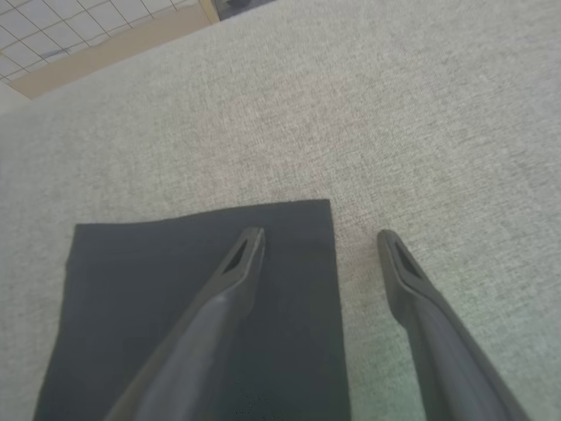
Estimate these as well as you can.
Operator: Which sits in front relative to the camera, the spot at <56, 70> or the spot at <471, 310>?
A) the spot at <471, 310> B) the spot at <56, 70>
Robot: A
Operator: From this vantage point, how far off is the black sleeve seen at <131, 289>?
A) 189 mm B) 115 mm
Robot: B
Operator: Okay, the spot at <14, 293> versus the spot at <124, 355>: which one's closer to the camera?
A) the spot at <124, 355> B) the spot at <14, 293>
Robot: A
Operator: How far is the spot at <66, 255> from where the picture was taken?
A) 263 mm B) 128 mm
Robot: B
